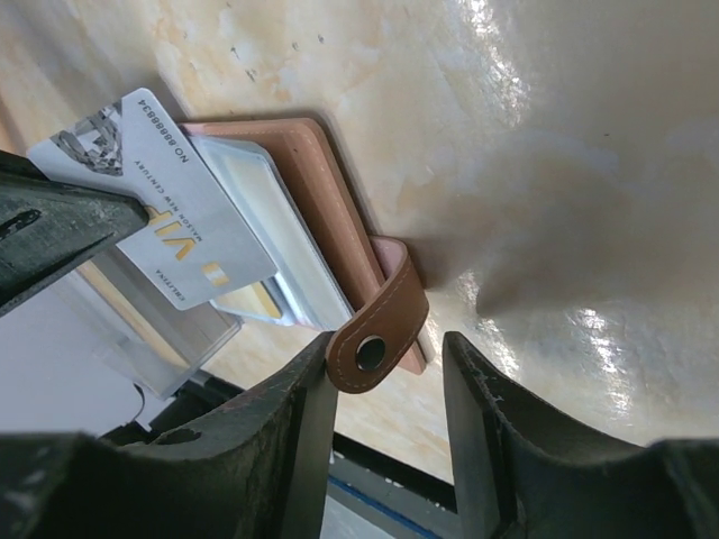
* **end effector lateral offset to the pale grey card marked VIP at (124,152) (metres; count right as positive):** -0.097
* **distance from fingertips to the brown card holder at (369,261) (metres):** 0.025
* **end effector advance needed to reach the pale grey card marked VIP (metres):** 0.066
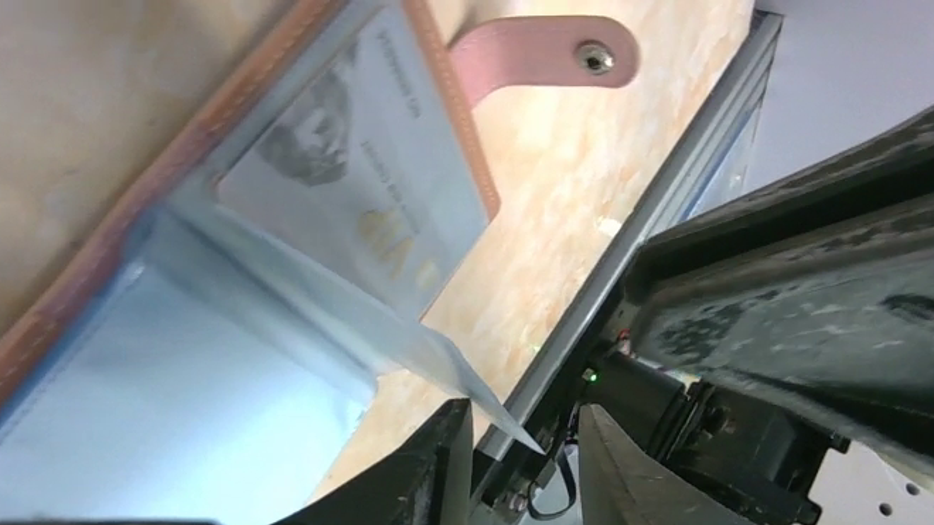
* **end effector lateral offset to the card holder at (171,392) (metres; count right as positive):** -0.072
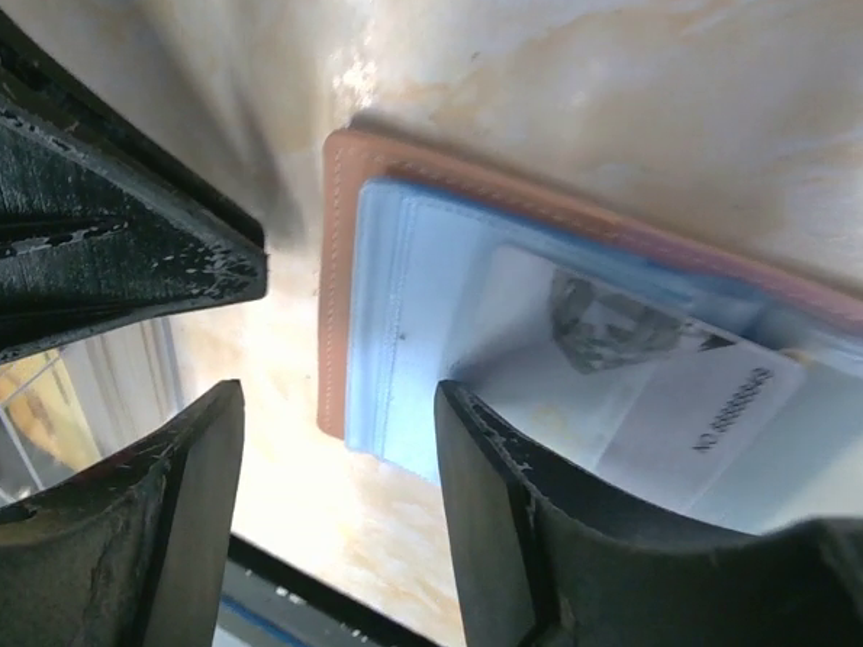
* **end effector lateral offset to the brown card holder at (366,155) (metres; count right as positive):** +0.006
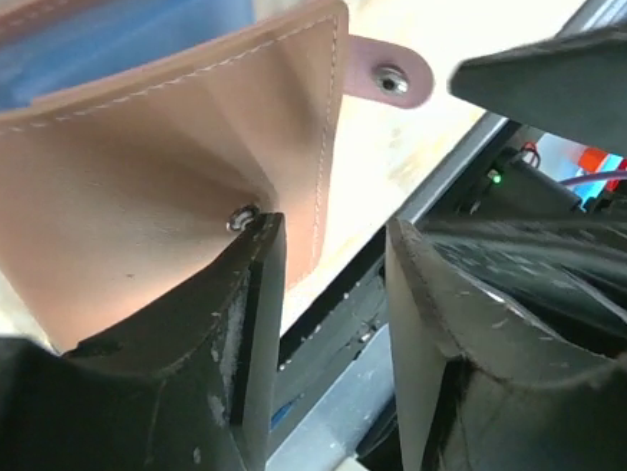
* **end effector lateral offset to the card holder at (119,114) (metres; positive means right):** -0.035
